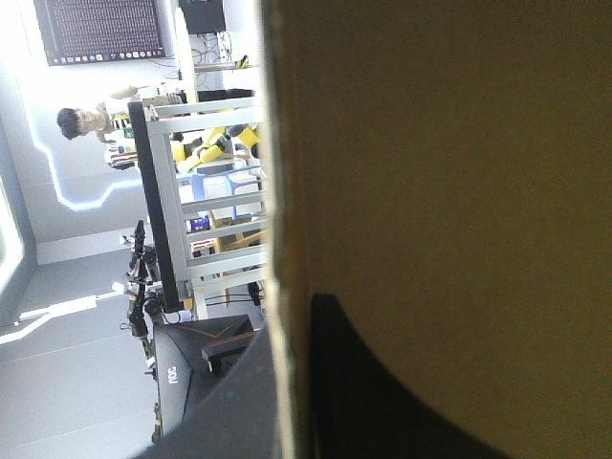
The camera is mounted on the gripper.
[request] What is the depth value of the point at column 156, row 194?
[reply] The z-distance from the camera to the point at column 156, row 194 is 1323mm.
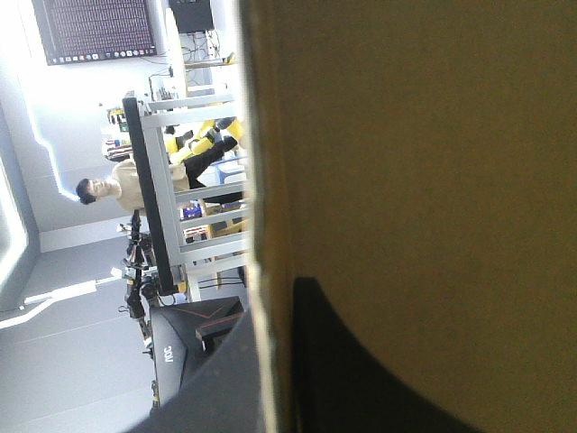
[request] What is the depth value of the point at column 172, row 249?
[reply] The z-distance from the camera to the point at column 172, row 249 is 1415mm.
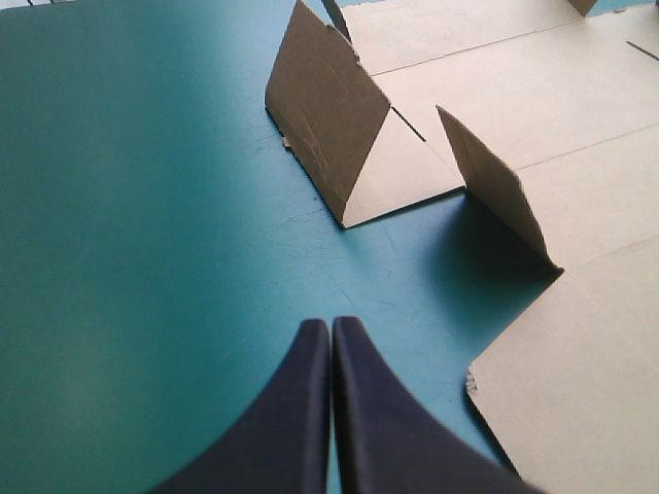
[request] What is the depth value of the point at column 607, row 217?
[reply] The z-distance from the camera to the point at column 607, row 217 is 352mm.
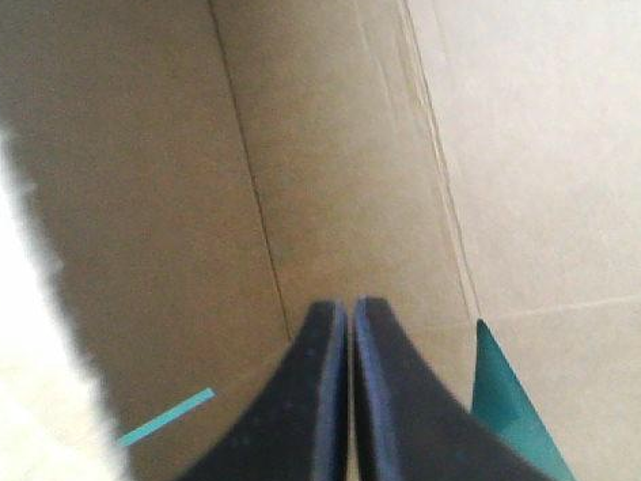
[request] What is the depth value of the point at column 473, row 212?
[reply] The z-distance from the camera to the point at column 473, row 212 is 309mm.
